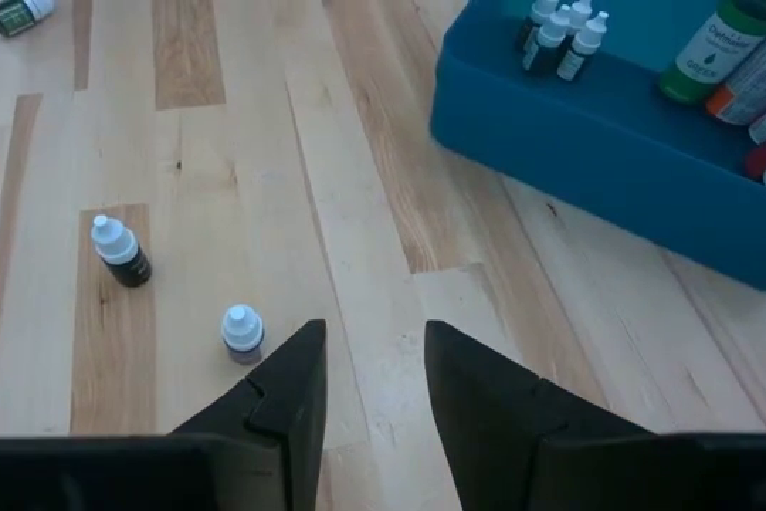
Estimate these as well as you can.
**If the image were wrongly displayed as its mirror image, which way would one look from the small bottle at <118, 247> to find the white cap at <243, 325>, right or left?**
left

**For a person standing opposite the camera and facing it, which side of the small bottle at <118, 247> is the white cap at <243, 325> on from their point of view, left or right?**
left

